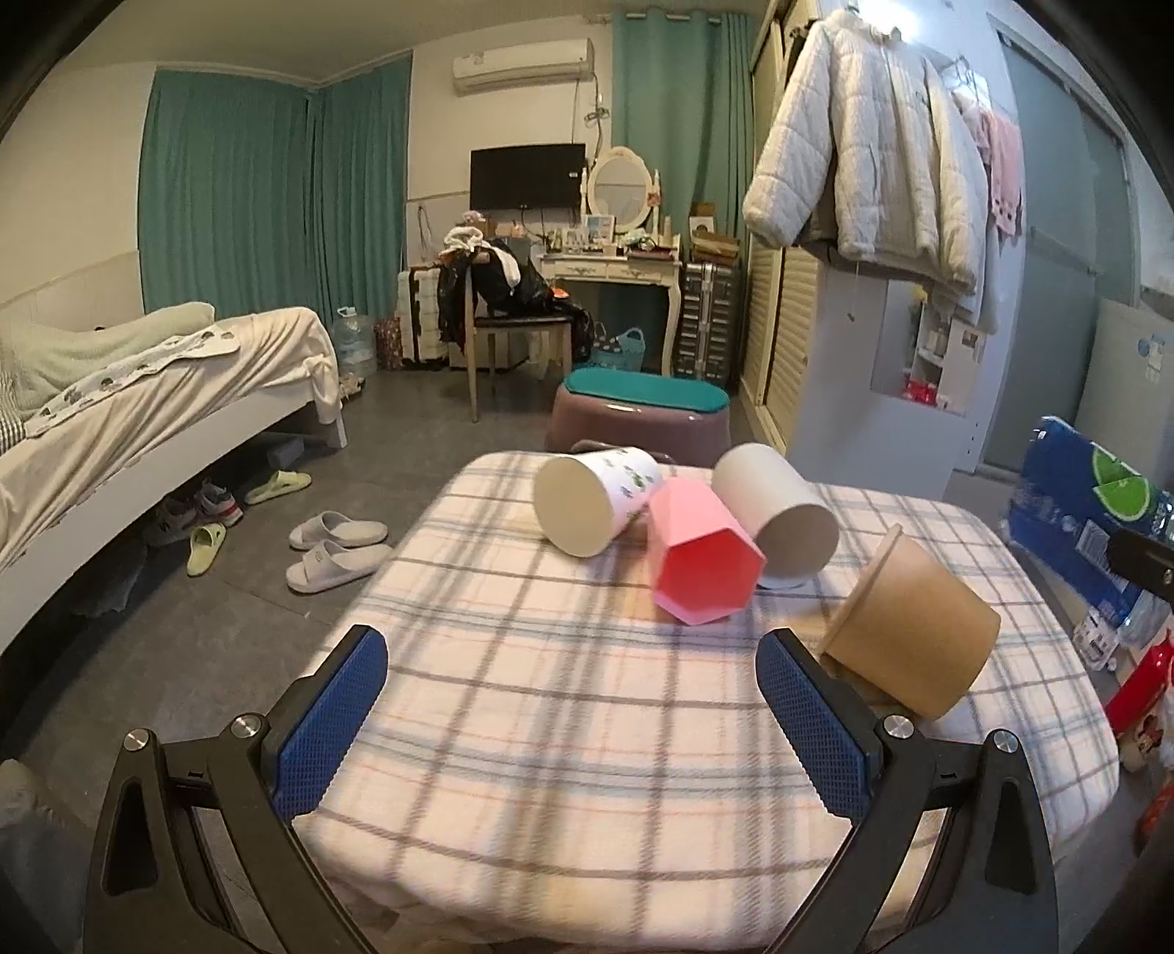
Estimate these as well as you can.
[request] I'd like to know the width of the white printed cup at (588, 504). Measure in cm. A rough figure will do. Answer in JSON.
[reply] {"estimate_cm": 9}
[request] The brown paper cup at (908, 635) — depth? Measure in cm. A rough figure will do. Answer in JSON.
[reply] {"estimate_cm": 17}
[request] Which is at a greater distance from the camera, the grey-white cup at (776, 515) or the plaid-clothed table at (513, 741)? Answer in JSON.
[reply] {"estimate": "grey-white cup"}
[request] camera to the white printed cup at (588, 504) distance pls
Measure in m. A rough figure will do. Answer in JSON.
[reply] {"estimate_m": 0.29}
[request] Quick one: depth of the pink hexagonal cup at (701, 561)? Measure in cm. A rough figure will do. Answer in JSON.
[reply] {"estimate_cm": 24}
